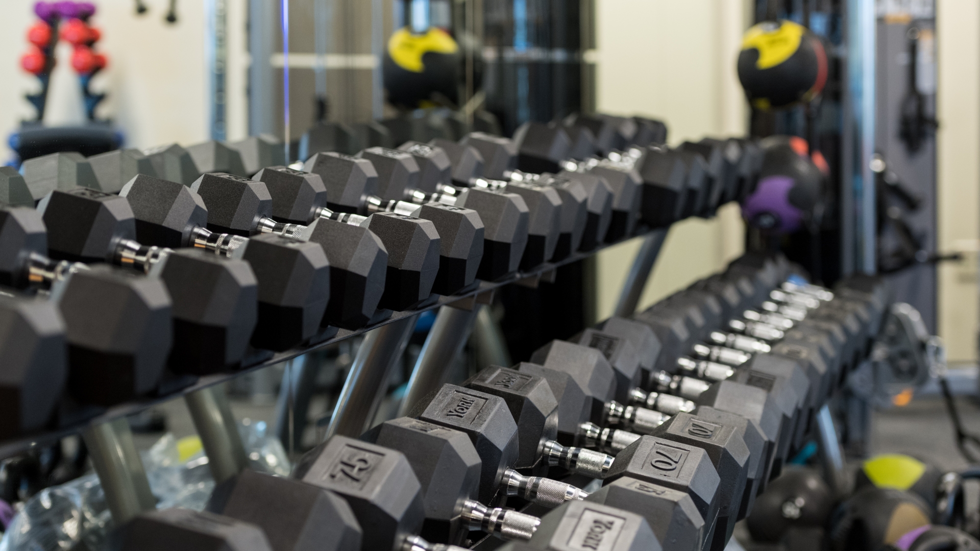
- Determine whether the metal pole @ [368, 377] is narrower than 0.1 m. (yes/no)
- yes
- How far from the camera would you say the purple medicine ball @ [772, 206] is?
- about 3.70 m
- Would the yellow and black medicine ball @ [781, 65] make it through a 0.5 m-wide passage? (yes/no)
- yes
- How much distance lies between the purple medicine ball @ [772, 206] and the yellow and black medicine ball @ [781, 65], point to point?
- about 0.39 m
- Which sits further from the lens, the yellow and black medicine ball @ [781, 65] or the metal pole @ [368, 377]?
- the yellow and black medicine ball
